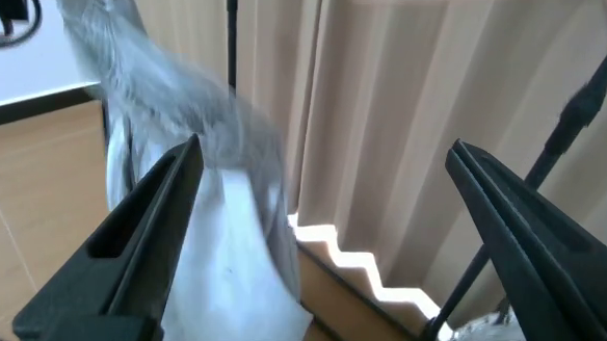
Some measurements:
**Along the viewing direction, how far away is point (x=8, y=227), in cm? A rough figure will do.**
approx. 119 cm

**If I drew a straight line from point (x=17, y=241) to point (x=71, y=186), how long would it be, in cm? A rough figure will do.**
approx. 28 cm

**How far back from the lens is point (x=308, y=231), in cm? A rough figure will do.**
approx. 124 cm

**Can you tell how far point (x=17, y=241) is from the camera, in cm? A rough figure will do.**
approx. 115 cm

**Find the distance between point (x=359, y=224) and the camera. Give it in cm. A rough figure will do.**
approx. 108 cm

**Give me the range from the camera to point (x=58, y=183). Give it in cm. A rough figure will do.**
approx. 136 cm

